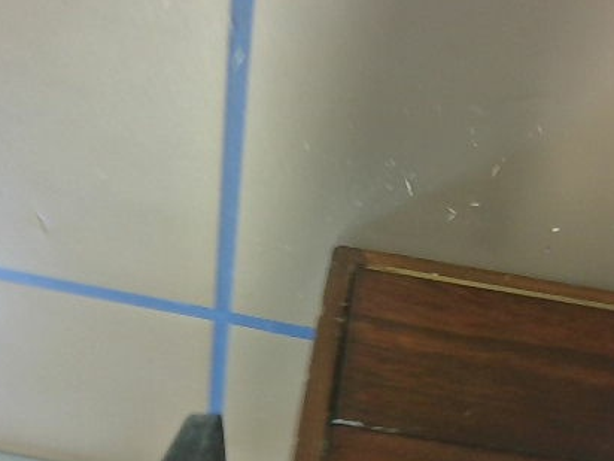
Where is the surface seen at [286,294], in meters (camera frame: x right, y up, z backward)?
(-0.011, -0.037, -0.401)

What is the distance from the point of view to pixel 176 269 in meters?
0.40

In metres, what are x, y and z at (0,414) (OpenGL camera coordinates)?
(-0.215, -0.130, -0.515)

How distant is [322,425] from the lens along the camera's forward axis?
0.28 m

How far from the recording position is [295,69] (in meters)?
0.32

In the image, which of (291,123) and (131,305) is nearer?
(291,123)

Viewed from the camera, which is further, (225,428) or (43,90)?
(225,428)

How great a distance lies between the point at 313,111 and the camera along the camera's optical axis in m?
0.33

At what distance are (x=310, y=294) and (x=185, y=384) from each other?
12.2 centimetres

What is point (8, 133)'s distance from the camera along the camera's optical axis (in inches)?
14.40

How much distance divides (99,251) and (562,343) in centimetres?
25.5

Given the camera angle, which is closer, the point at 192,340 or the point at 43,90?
the point at 43,90

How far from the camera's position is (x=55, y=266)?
1.367ft

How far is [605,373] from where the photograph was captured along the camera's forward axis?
1.034ft

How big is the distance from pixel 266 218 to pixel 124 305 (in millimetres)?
115

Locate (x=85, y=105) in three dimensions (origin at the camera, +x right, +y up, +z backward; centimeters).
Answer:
(-10.5, 6.0, -34.8)

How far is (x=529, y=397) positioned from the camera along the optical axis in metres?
0.30

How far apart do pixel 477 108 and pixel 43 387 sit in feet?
1.14

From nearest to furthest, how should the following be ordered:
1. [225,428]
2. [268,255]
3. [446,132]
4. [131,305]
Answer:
[446,132]
[268,255]
[131,305]
[225,428]

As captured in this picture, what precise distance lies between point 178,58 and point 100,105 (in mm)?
49

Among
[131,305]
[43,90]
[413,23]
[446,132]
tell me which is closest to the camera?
[413,23]

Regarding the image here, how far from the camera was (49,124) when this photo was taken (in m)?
0.36

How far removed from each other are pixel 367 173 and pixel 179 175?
9.6cm
